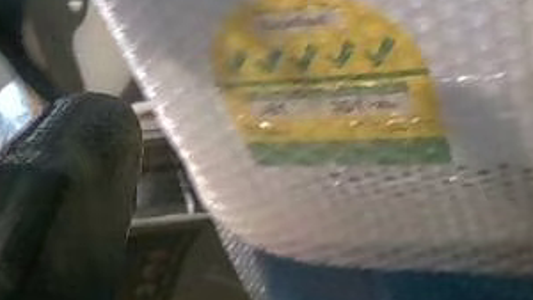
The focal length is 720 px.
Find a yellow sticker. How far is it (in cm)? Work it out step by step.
Location: (326, 84)
Edges: (215, 77), (429, 77)
Size in the image = 429 − 215 = 214 px
Actual size ≈ 8.1 cm
Depth = focal length × actual size ÷ size in the image = 720 × 8.1 ÷ 214 = 27.3 cm
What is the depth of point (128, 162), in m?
0.096
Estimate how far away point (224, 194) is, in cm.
32.7
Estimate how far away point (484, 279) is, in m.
0.309
